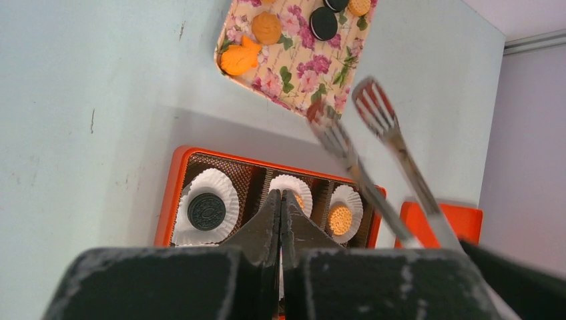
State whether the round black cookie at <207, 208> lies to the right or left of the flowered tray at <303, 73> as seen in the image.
left

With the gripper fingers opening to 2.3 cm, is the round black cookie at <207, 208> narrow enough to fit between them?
no

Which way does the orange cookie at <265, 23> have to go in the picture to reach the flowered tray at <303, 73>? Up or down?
down

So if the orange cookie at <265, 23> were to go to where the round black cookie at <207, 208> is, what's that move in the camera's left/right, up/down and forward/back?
7.0 cm left; 23.6 cm down; 2.1 cm back

